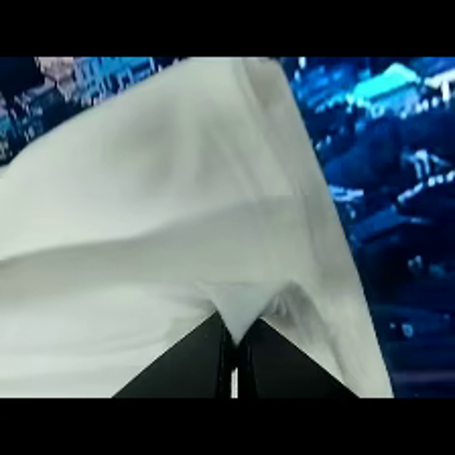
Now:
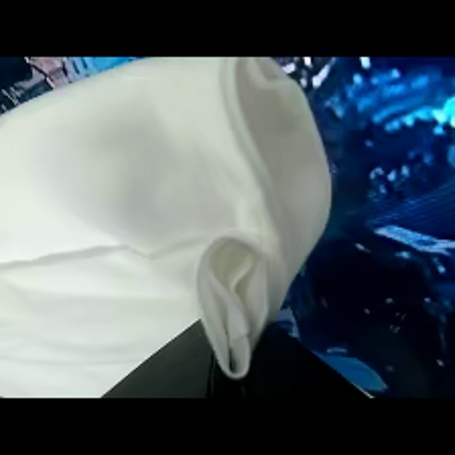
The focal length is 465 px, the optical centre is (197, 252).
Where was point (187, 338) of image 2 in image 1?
on the gripper
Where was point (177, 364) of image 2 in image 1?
on the gripper
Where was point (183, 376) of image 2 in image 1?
on the gripper
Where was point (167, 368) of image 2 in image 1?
on the gripper
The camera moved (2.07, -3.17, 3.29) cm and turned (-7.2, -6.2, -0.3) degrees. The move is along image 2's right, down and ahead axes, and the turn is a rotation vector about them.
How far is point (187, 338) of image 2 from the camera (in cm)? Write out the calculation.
Same point in image 1: it moves with the camera, so can't triangulate
Estimated depth ≈ 13.3 cm
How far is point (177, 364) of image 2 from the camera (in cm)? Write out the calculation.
Same point in image 1: it moves with the camera, so can't triangulate
Estimated depth ≈ 11.5 cm
